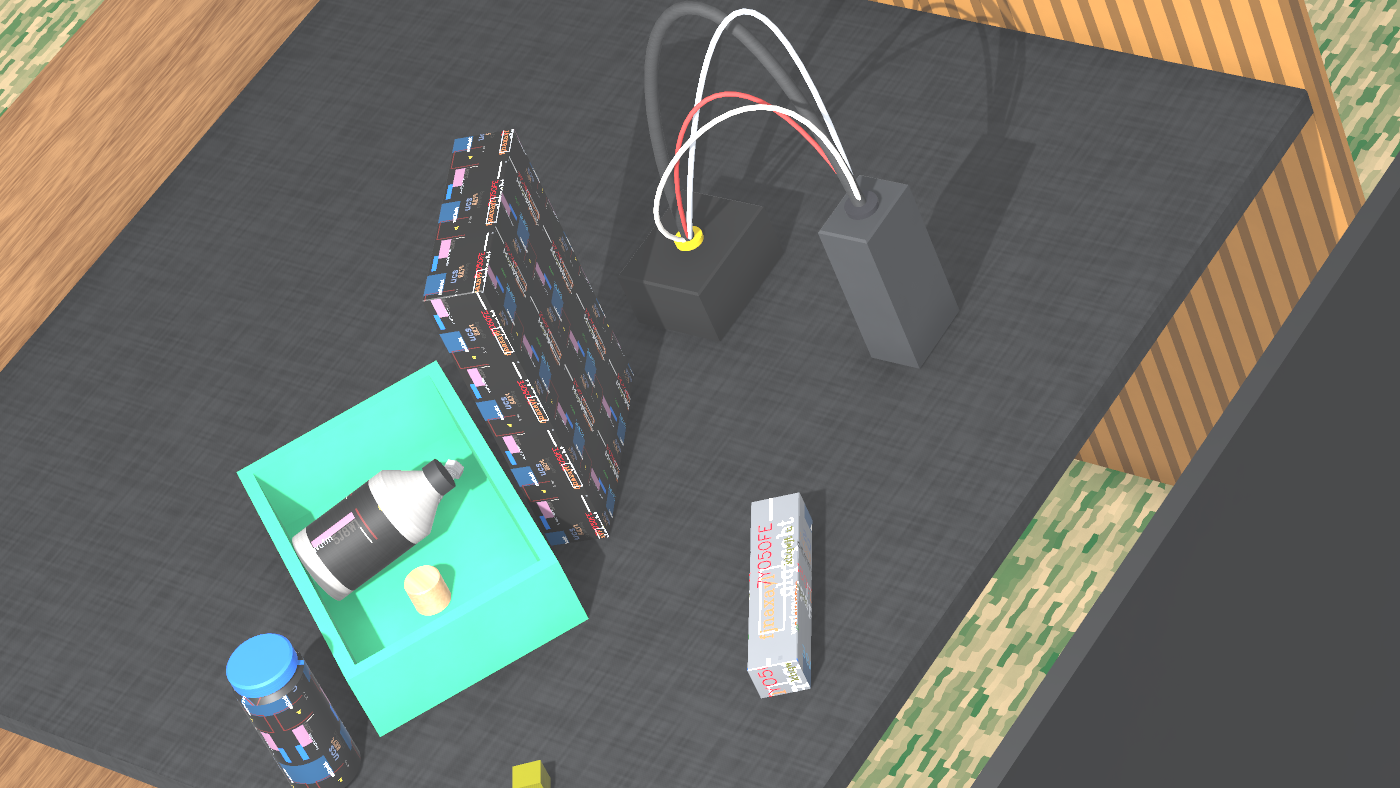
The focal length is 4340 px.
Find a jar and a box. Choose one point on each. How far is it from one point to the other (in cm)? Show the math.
Jar: pixel (292, 713), depth ≈ 351.8 cm
Box: pixel (529, 337), depth ≈ 357.9 cm
Gap across the image ≈ 36.0 cm
Depth gap = 357.9 - 351.8 = 6.1 cm
Distance = sqrt(gap across the image^2 + depth gap^2) = sqrt(36.0^2 + 6.1^2) = 36.5 cm
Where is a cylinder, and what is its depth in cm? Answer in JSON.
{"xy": [427, 590], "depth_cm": 367.7}
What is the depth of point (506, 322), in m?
3.531
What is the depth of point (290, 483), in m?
3.808
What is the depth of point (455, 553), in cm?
374.0
